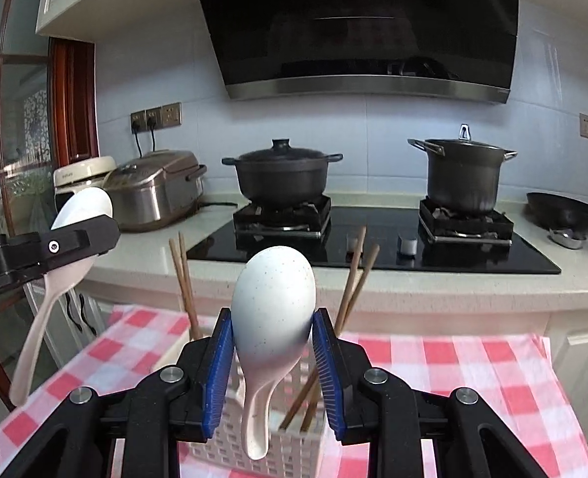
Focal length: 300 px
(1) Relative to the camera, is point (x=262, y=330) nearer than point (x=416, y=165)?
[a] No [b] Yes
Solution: b
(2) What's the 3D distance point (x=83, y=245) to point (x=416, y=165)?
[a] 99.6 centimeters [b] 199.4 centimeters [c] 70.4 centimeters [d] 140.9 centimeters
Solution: a
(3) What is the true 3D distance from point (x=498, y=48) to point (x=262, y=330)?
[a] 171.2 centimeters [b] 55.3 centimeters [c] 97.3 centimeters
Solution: c
